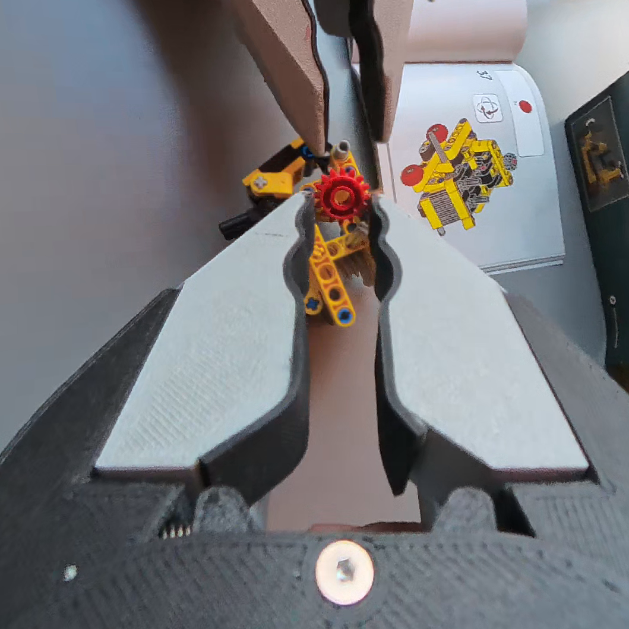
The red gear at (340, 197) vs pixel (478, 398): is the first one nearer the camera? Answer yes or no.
No
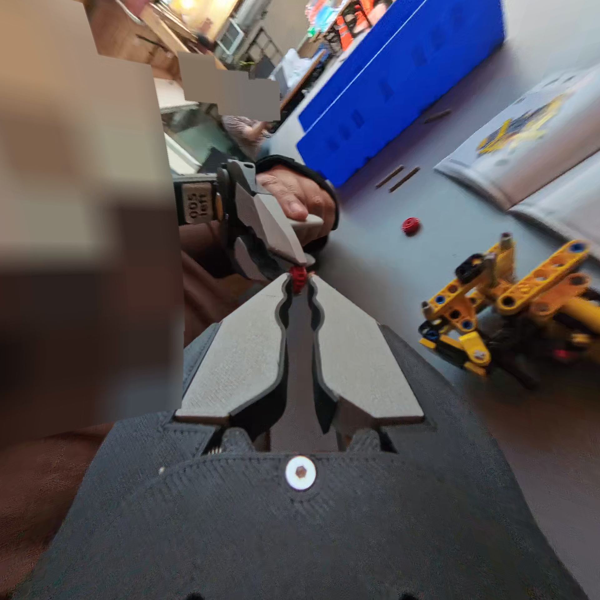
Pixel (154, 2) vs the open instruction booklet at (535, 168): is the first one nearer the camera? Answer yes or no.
No
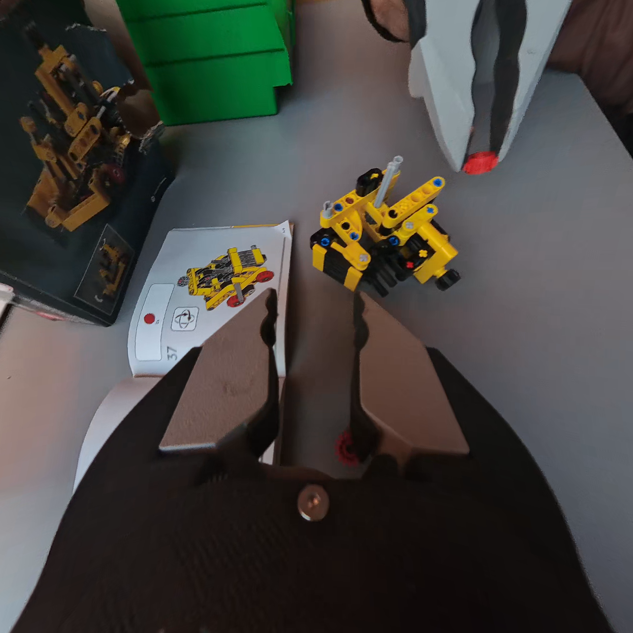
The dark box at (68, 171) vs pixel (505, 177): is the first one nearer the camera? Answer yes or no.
Yes
